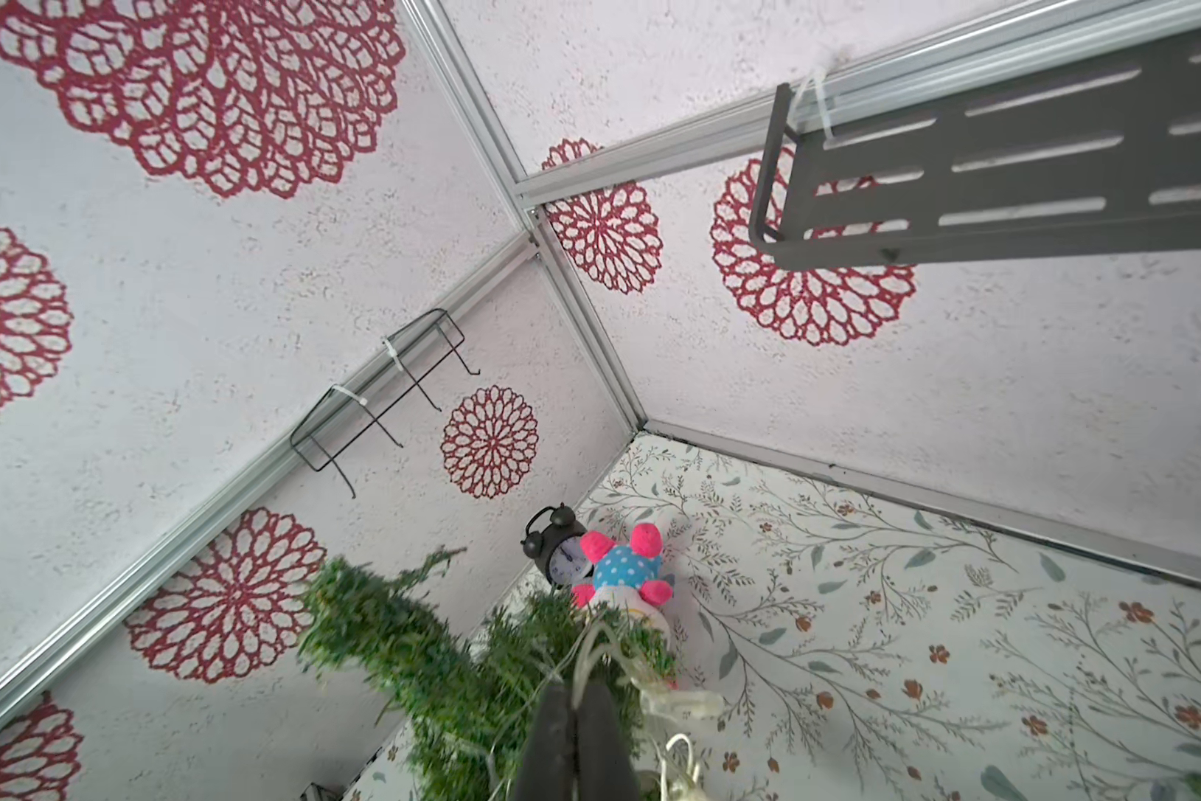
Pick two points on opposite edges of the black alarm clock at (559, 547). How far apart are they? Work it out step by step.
Real span ≈ 8.3 cm
Endpoints: (538, 567), (583, 526)
Apparent span = sqrt((583 - 538)^2 + (567 - 526)^2) = 61 px
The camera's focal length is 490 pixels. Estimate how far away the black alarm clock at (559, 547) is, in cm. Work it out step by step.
Depth = focal length * real span / apparent span = 490 * 8.3 / 61 = 66.7 cm
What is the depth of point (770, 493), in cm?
66.6
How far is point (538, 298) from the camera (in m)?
0.784
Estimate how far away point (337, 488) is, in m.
0.654
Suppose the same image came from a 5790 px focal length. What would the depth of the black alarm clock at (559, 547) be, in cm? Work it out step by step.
Depth = focal length * real span / apparent span = 5790 * 8.3 / 61 = 787.8 cm
